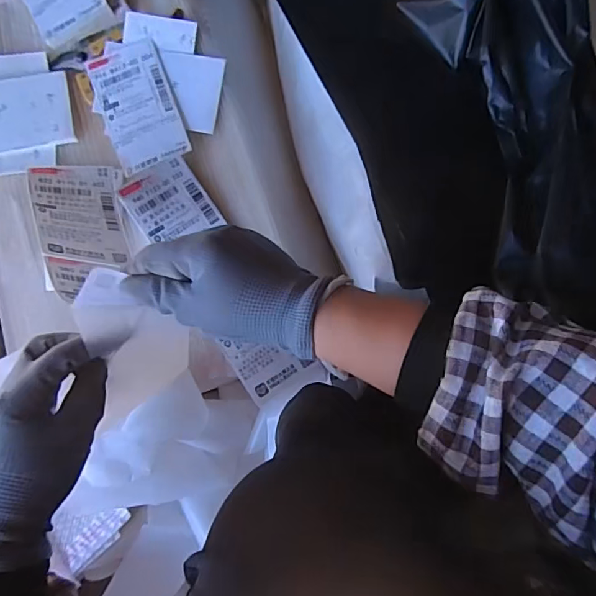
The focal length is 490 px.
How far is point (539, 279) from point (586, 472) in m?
0.211

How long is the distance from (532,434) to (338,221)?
31.8 centimetres

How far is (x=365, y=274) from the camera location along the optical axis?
0.482m

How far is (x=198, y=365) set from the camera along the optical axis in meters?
0.501

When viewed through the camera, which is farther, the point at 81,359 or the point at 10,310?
the point at 10,310

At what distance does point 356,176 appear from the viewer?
1.572 feet

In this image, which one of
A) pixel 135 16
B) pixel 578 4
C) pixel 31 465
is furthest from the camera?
pixel 135 16

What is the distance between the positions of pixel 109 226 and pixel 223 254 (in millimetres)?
218

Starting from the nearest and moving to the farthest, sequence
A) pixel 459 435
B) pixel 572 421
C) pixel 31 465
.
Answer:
1. pixel 572 421
2. pixel 459 435
3. pixel 31 465

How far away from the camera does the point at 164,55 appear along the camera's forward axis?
512 millimetres

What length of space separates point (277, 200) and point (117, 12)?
0.265 metres

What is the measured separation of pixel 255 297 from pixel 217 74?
31.7 centimetres

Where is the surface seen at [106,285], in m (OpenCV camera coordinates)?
(-0.124, -0.008, 0.321)

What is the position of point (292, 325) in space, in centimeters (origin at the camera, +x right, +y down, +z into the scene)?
(-0.3, 1.6, 29.3)

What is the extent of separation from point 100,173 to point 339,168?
0.786 ft

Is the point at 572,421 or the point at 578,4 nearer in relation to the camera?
the point at 572,421

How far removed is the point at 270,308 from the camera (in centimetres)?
29.6

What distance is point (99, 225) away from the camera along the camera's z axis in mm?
458

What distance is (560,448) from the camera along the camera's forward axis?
8.90 inches

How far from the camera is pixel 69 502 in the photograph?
534 mm

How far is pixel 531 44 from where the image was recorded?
1.371 feet

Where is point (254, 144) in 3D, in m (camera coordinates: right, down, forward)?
(-0.045, -0.162, 0.515)

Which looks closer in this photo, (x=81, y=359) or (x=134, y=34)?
(x=81, y=359)
